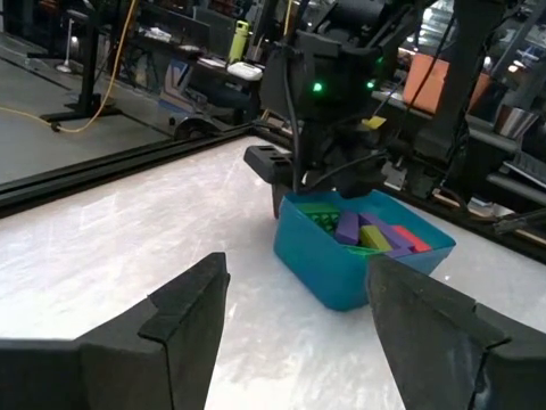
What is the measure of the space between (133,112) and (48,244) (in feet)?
12.095

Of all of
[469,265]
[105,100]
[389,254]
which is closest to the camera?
[389,254]

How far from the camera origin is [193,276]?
8.7 centimetres

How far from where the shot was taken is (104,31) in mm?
2400

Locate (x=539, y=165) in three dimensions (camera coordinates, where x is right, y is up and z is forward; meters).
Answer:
(0.841, 0.124, 1.197)

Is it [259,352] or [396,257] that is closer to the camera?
[259,352]

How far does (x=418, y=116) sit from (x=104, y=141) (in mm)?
2461

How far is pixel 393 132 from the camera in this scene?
1.105m

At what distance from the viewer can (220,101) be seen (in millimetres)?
3506

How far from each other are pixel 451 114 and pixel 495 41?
12.1 cm

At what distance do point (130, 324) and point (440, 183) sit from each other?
749 millimetres

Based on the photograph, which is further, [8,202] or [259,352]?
[8,202]

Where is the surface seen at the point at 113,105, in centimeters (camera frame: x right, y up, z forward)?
(-159.4, 99.2, 359.3)

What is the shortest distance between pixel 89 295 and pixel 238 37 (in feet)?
8.361

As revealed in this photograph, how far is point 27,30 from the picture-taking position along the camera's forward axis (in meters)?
4.597

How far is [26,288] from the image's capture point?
262mm

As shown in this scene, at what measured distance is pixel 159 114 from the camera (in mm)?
3860

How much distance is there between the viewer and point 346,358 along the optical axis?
1.002 feet

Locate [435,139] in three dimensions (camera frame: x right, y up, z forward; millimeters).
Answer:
(290, 117, 675)

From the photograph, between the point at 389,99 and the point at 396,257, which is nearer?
the point at 396,257

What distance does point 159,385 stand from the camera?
0.055m

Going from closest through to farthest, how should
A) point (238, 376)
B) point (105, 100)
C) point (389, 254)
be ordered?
point (238, 376), point (389, 254), point (105, 100)

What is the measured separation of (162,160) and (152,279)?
0.869 ft
